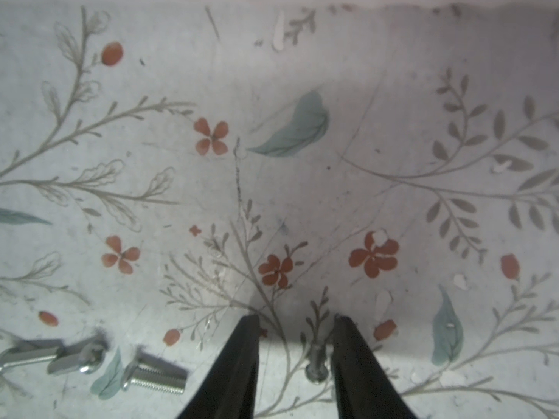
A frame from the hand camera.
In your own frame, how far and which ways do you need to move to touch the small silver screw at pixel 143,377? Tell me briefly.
You'd move 61 millimetres to the left, 21 millimetres down and 4 millimetres back.
